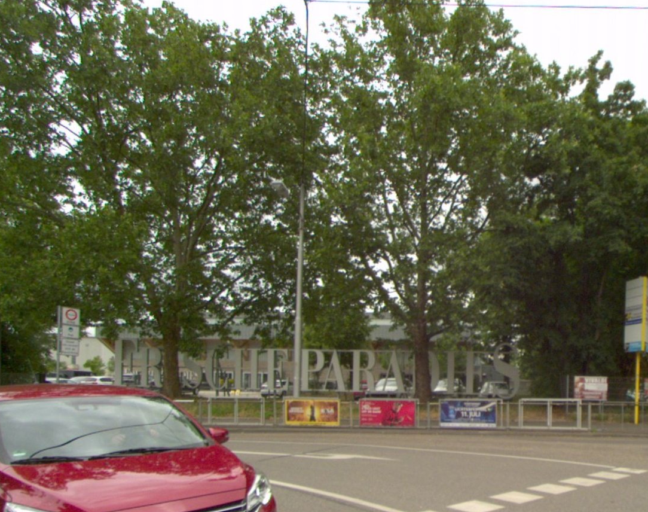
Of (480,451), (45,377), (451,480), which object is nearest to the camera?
(451,480)

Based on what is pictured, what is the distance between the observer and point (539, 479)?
7548 millimetres

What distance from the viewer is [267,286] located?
34.2 meters

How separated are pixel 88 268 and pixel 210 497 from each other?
2190cm

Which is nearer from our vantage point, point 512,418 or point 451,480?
point 451,480

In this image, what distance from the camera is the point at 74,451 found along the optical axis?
5.29m

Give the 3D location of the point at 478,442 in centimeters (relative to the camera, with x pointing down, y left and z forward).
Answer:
(476, -401, 1336)

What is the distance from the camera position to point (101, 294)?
26547 millimetres

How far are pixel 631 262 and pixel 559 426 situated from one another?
904 centimetres

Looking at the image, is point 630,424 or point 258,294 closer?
point 630,424

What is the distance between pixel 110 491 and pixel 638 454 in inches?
405

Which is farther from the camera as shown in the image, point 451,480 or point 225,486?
point 451,480

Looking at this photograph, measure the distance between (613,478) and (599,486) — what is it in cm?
61

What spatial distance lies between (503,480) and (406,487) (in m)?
1.58

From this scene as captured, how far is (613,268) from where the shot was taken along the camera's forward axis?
21086 millimetres

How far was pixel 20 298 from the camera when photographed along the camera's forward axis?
78.7 ft

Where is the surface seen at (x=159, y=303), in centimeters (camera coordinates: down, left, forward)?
(223, 651, 2616)

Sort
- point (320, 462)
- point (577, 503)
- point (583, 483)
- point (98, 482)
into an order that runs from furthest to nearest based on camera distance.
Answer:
1. point (320, 462)
2. point (583, 483)
3. point (577, 503)
4. point (98, 482)

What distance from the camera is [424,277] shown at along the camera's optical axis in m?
19.0

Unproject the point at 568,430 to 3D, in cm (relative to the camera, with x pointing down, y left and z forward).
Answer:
(510, -739, 1489)

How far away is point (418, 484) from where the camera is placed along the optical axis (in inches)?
302

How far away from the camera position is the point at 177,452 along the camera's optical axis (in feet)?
15.3

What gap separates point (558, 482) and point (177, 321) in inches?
917
